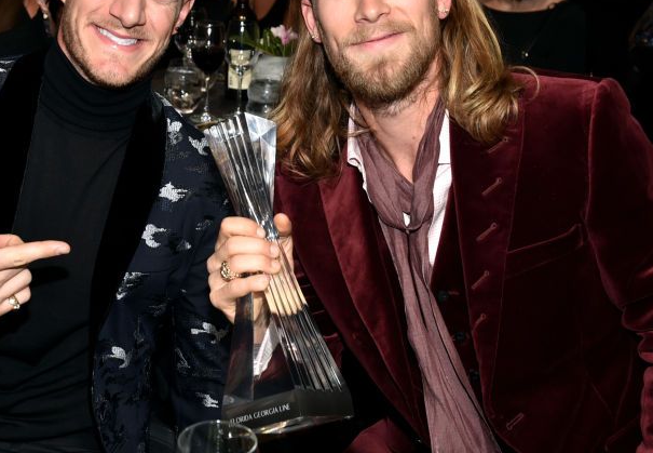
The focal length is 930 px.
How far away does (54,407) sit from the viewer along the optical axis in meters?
1.79

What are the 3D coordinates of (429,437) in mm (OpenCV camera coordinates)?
(191, 395, 1793)

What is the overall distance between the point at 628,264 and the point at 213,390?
2.68 feet

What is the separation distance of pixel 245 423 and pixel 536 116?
817mm

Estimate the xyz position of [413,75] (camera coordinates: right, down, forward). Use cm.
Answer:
(17, -30, 183)

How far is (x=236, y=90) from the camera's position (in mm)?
3411

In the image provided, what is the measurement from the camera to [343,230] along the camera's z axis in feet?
5.96

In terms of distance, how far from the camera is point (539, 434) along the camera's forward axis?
1.71 m

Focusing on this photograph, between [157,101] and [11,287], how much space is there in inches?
25.2

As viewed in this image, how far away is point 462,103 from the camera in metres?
1.79

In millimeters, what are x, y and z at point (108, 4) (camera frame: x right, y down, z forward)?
(-434, -441, 1814)

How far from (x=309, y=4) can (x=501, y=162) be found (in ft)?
1.80

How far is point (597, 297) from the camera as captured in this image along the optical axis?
1767 millimetres

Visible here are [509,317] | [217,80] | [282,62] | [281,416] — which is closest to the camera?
[281,416]

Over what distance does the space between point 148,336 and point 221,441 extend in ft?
2.66

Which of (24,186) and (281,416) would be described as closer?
(281,416)

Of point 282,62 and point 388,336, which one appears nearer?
point 388,336

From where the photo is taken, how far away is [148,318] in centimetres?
185

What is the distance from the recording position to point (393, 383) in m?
1.80

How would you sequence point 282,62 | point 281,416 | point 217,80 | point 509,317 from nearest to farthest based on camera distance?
point 281,416 → point 509,317 → point 282,62 → point 217,80

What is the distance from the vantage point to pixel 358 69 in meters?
1.83

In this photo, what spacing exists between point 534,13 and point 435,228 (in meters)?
2.84
